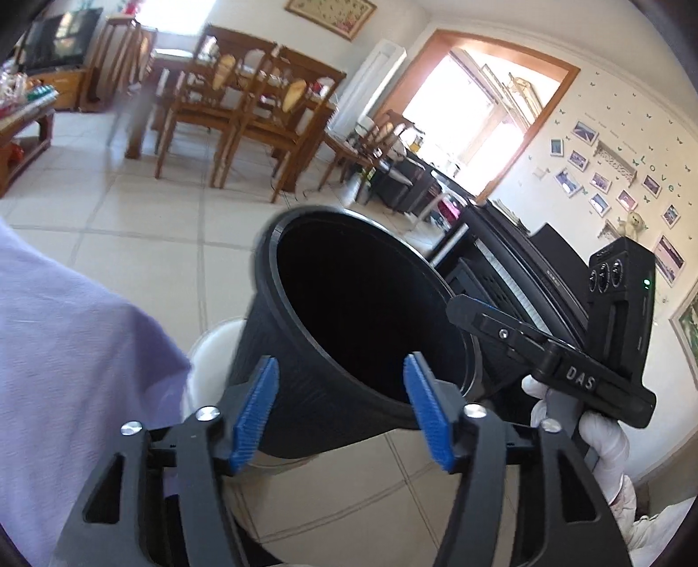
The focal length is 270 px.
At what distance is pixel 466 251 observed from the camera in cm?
176.1

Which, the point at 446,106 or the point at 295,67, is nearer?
the point at 295,67

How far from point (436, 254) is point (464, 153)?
3.26m

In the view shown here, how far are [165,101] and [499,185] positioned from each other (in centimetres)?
266.3

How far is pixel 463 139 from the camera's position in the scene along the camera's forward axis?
12.938 ft

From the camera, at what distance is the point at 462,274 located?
1.52 metres

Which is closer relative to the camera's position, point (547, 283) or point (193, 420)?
point (193, 420)

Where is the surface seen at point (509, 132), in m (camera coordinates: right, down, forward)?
(2.694, -2.549, 3.488)

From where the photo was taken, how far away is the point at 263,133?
5.093 feet

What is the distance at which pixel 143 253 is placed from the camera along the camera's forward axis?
3.108 feet

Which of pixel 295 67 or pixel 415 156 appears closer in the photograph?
pixel 295 67

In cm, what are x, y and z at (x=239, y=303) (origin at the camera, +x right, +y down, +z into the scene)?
(-45.7, 8.2, 108.5)

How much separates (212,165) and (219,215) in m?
0.70

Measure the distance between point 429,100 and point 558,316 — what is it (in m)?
3.67

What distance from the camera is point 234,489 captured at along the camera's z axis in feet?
1.75

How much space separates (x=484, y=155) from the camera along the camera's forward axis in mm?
3847

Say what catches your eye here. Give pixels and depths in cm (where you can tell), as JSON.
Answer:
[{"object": "floor", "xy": [139, 244], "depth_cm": 96.0}, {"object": "black bin", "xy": [347, 307]}]

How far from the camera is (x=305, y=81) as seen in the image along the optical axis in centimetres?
129.4
